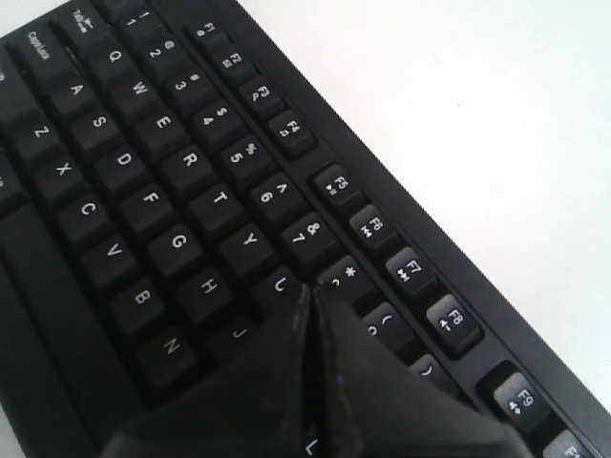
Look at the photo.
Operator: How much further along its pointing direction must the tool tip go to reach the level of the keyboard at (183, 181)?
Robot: About 0.055 m
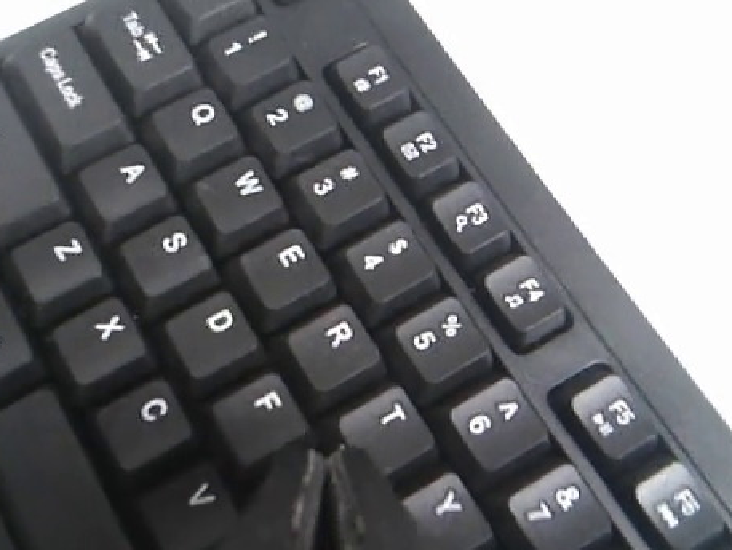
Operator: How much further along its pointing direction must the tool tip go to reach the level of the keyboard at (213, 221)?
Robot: About 0.054 m
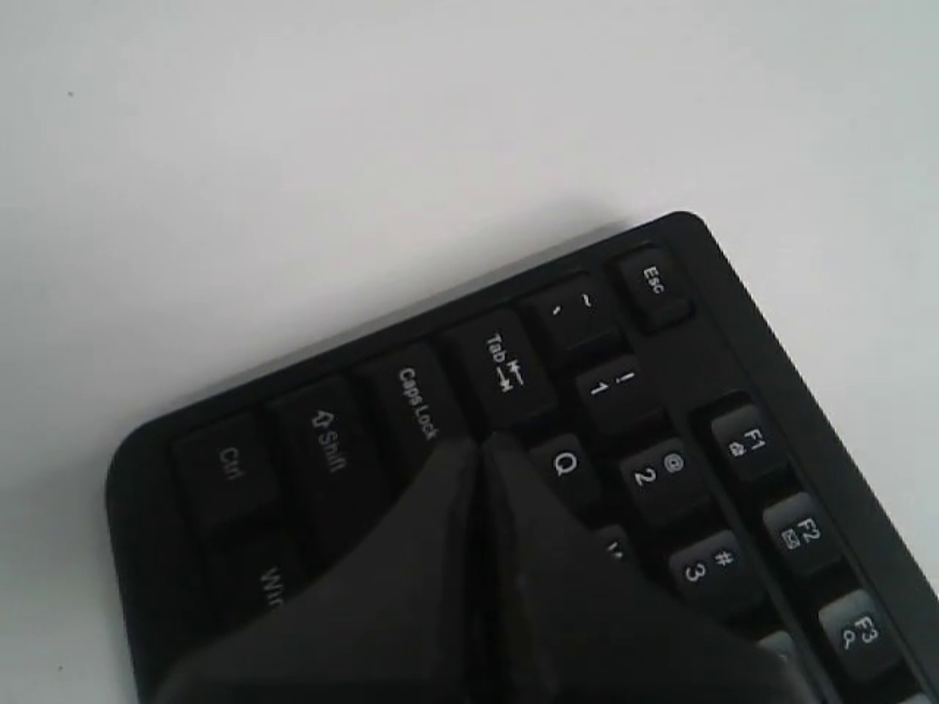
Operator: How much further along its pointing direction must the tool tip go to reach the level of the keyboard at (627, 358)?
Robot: About 0.035 m
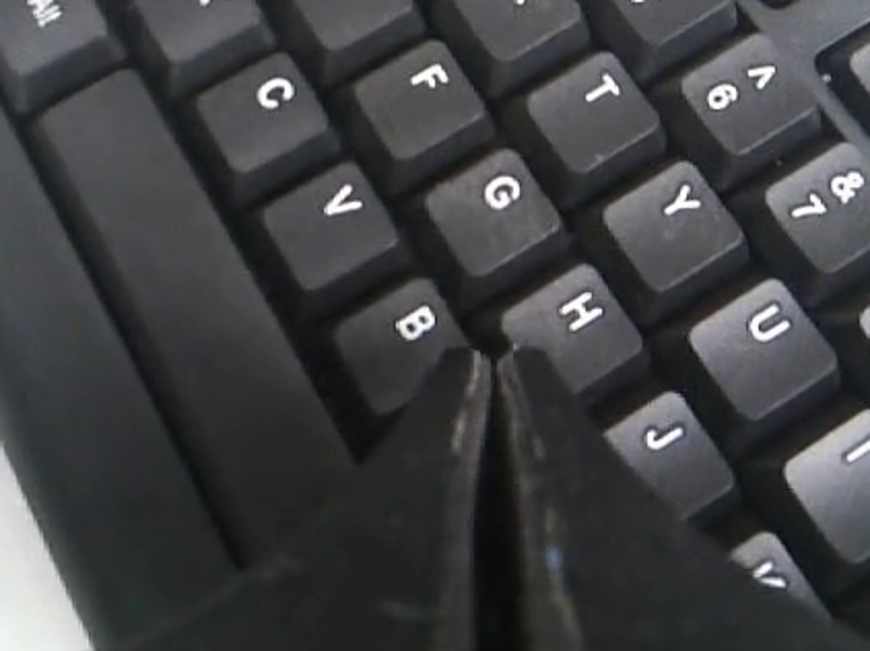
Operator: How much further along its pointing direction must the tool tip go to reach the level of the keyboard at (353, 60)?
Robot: About 0.037 m
